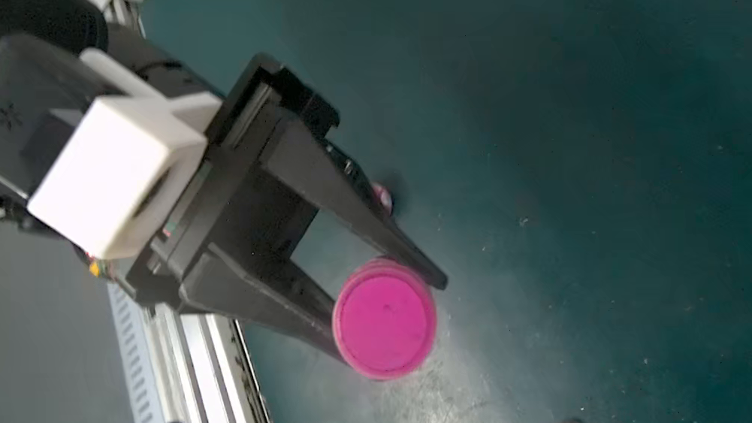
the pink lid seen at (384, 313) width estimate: 3 cm.
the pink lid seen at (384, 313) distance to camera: 16 cm.
